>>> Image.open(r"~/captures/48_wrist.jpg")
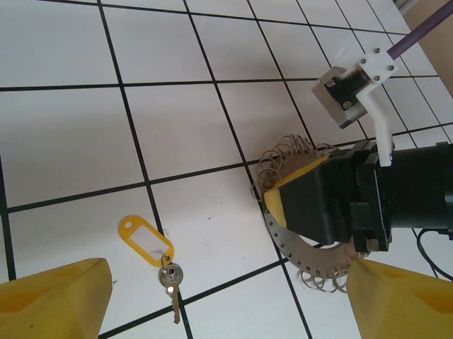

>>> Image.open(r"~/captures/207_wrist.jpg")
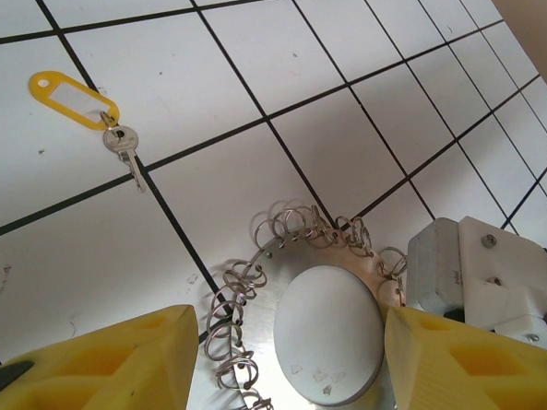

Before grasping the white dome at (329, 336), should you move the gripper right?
Yes.
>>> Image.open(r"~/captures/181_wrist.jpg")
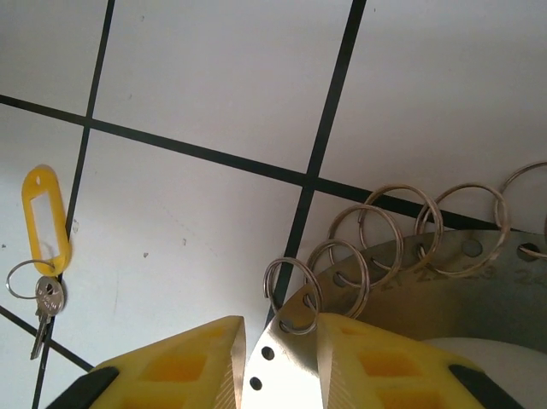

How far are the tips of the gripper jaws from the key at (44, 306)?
About 12.0 centimetres.
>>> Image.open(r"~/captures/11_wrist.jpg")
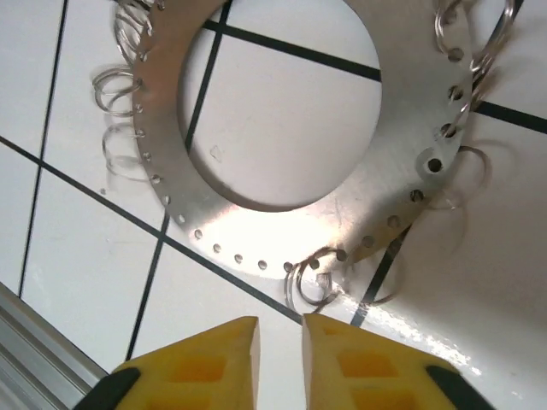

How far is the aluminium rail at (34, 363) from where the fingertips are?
approx 22.9 centimetres
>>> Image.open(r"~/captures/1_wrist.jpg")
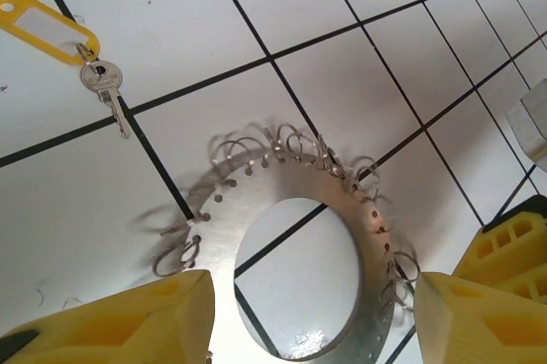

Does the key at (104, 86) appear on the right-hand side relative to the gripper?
No.
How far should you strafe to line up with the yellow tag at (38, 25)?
I'd say 13.5 centimetres left.
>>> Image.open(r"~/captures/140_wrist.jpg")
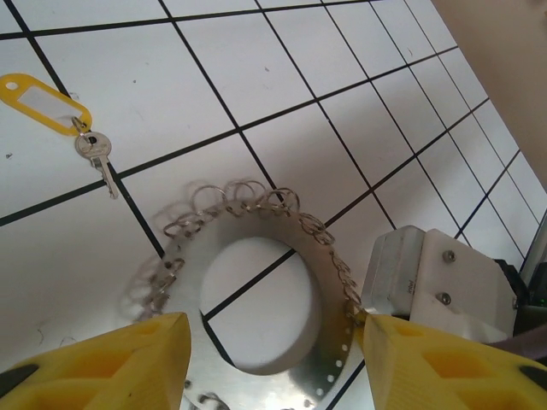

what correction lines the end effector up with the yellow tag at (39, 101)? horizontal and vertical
Move 13.5 centimetres left and 4.2 centimetres up.
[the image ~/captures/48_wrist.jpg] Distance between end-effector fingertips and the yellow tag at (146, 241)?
14.2 centimetres, roughly.
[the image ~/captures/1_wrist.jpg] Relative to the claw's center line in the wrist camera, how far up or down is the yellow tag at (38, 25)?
Looks like 4.2 centimetres up.
